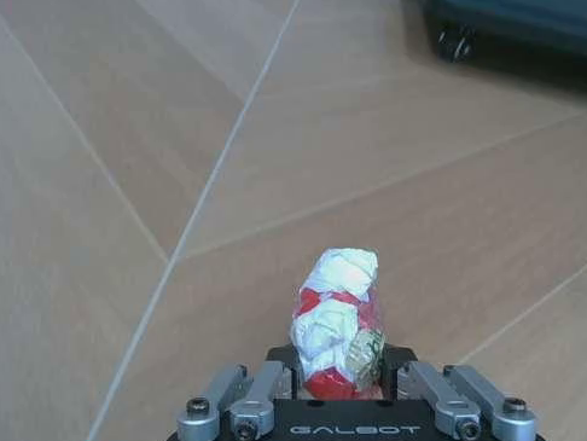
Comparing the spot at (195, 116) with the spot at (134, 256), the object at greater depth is the spot at (195, 116).
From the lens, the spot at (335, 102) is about 0.453m away.
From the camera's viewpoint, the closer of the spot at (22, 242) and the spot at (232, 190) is the spot at (22, 242).
